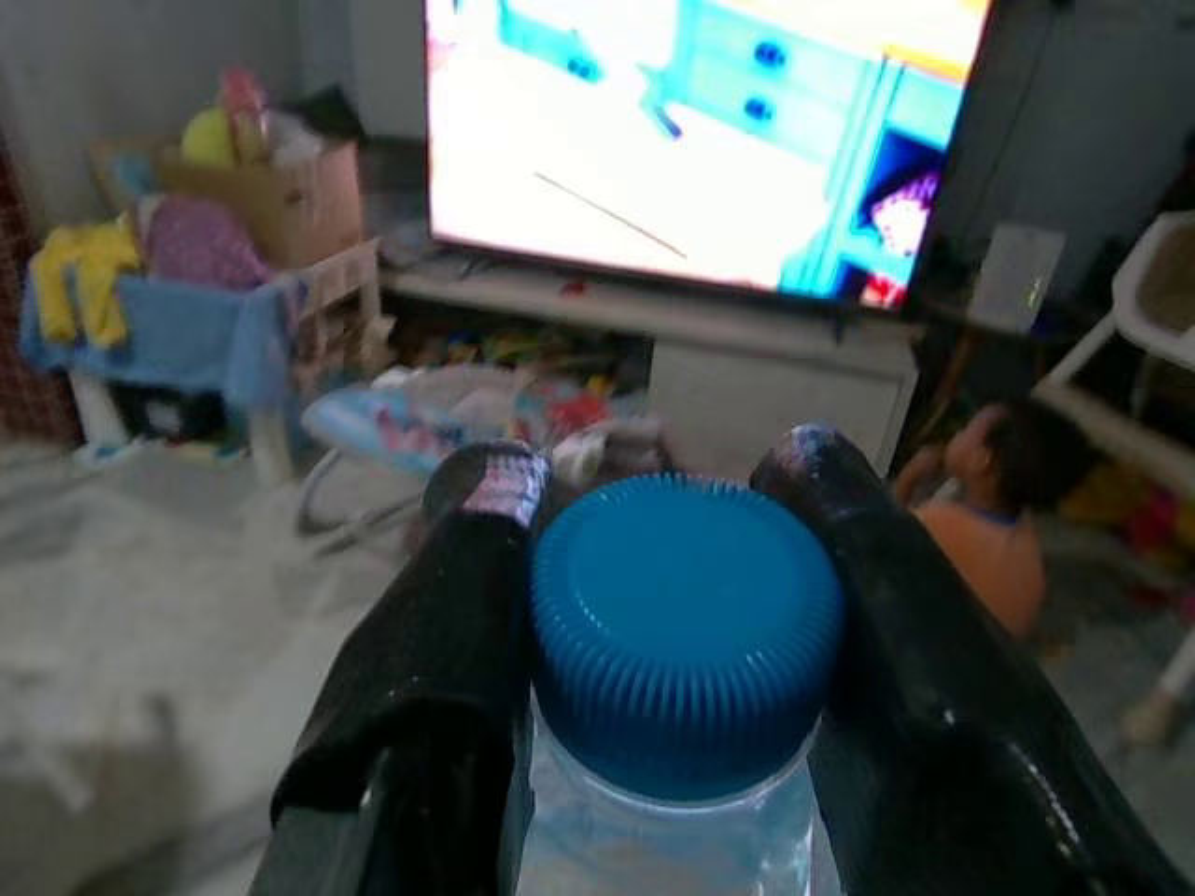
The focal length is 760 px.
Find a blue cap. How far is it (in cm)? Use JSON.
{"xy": [686, 602], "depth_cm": 6.6}
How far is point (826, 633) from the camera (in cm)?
6.5
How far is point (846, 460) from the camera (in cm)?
9.0
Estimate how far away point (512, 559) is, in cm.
7.1
